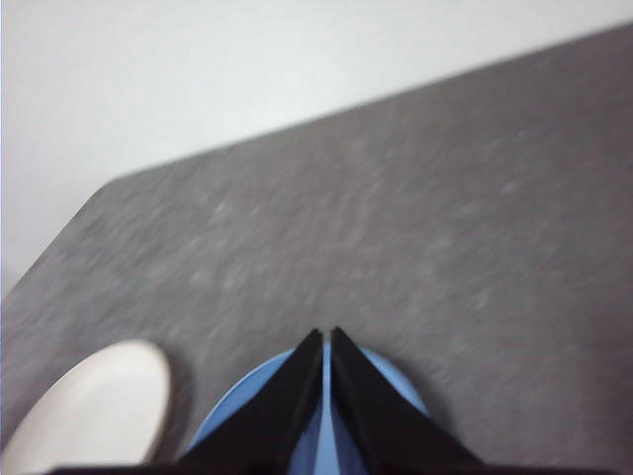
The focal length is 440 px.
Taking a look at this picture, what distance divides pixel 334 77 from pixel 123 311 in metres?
0.457

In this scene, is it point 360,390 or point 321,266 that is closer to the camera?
point 360,390

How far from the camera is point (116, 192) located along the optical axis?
0.901 metres

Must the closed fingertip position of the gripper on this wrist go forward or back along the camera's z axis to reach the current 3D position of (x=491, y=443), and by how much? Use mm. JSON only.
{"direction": "forward", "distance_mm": 163}

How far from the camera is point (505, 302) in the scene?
35.1cm

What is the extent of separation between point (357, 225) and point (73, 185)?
815 millimetres

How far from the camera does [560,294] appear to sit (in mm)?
336

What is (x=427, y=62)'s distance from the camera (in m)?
0.647

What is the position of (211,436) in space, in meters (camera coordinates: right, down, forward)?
(-0.018, 0.033, 0.073)

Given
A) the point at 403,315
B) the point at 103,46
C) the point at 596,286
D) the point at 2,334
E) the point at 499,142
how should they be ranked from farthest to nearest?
the point at 103,46, the point at 2,334, the point at 499,142, the point at 403,315, the point at 596,286

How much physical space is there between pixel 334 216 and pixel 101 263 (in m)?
0.409

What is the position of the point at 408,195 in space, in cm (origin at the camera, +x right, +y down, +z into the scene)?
(9.4, -4.5, 49.6)

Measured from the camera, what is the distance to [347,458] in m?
0.094

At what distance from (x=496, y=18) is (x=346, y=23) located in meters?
0.199

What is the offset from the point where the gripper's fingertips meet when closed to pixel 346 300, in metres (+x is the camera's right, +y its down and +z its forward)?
(0.020, 0.032, 0.302)

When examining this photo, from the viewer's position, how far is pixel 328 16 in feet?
2.071

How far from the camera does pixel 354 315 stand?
1.338 ft

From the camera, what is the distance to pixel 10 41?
77.2cm

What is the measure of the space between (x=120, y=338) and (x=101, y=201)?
45.9 cm

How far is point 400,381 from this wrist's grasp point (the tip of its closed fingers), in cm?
21.8

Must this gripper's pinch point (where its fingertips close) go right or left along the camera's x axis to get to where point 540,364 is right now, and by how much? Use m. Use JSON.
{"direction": "right", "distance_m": 0.147}

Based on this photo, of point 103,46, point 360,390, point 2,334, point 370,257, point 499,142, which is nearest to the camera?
point 360,390

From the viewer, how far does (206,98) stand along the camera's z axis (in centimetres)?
77.8

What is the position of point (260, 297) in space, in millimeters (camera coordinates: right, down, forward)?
(-69, 66, 482)

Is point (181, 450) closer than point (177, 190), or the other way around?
point (181, 450)

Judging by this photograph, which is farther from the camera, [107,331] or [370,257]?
[107,331]

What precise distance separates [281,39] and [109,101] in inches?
14.58
